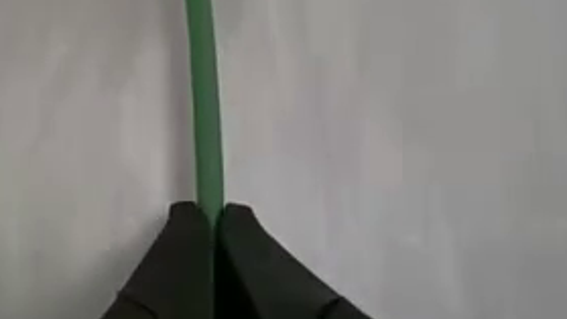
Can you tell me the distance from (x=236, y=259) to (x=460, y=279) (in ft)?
0.157

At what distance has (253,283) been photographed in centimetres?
8.0

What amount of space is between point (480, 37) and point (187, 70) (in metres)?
0.056

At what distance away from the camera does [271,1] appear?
118 mm

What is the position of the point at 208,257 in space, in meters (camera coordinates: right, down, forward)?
(-0.010, 0.013, 0.087)

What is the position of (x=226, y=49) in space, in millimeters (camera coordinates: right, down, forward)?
(-10, -19, 114)

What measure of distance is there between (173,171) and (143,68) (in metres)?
0.018

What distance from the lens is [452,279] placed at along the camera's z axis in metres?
0.118

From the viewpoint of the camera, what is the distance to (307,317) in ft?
0.236

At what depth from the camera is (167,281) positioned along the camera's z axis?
0.078m

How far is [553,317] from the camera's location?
0.123 meters

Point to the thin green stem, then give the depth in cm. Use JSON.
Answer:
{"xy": [208, 149], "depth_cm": 10.8}

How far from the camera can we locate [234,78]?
0.370 ft

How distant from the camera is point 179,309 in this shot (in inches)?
2.81
